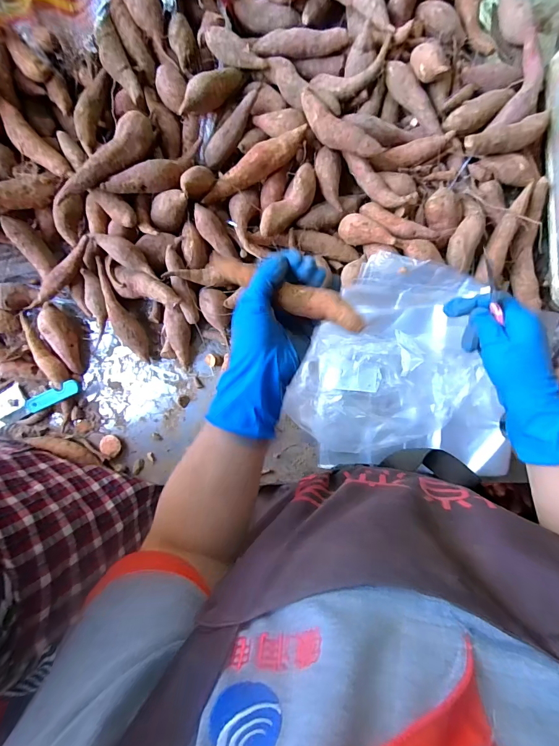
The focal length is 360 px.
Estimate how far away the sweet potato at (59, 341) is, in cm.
52.2
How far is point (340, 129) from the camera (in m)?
0.442
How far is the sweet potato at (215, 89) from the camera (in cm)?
46.2
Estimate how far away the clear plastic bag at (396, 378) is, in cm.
46.6
